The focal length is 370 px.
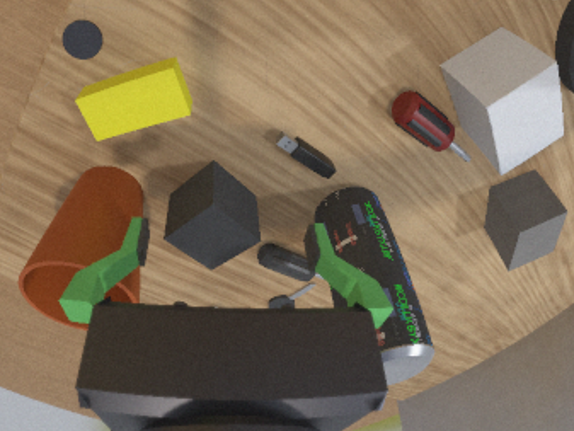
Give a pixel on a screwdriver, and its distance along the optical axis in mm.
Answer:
[424,123], 218 mm

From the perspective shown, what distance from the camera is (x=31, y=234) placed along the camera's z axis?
10.47 inches

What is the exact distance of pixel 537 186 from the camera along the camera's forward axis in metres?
0.282

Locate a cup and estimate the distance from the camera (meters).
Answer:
[84, 241], 0.173 meters

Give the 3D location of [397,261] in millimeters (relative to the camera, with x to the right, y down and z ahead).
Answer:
(70, 28, 227)

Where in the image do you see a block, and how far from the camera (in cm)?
(212, 217), 21.9 cm

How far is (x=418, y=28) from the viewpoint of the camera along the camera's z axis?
198 millimetres

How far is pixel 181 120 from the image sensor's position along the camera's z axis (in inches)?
8.60

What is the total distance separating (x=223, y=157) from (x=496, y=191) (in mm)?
233

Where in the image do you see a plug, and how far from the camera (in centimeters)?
(307, 155), 23.6 centimeters

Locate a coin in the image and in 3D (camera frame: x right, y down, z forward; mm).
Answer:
(82, 40), at (-108, -99, 168)

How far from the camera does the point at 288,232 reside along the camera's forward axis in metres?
0.302

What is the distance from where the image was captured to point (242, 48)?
19.3 cm

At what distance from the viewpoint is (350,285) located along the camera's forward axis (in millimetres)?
149

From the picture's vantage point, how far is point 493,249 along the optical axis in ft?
1.205

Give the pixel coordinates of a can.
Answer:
[380, 259]

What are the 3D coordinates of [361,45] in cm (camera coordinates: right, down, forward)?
(4.8, -9.7, 20.2)

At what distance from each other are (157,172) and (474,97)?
0.680ft
